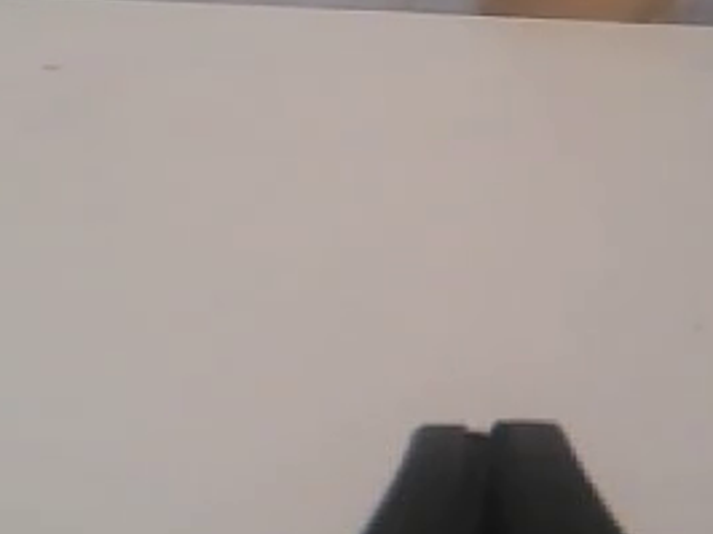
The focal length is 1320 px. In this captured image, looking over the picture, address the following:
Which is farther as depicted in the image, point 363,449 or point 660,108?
point 660,108

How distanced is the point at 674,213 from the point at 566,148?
71 mm

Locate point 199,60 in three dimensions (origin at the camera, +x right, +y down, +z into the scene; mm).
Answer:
(-82, -108, 691)

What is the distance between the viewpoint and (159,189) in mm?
571

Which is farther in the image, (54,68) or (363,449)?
(54,68)

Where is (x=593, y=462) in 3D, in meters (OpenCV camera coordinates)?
(0.074, 0.061, 0.412)

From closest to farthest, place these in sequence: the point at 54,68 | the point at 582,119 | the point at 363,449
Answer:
the point at 363,449, the point at 582,119, the point at 54,68

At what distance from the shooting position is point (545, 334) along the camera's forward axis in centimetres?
47.1

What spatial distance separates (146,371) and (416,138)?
0.20 meters

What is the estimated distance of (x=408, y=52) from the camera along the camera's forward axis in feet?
2.29

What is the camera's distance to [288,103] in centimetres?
64.3

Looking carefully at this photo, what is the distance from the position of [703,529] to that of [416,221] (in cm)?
19.7

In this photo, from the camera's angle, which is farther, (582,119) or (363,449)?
(582,119)

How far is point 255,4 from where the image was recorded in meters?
0.80

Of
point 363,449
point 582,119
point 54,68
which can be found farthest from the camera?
point 54,68

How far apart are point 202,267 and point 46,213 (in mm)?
81

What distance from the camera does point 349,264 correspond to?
51.5cm

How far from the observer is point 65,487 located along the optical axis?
1.353 ft

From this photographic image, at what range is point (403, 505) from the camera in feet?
0.33

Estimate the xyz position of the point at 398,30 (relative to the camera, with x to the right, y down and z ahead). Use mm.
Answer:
(23, -131, 725)

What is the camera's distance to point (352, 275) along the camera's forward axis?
0.51 m

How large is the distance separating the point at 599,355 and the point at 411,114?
20.7cm
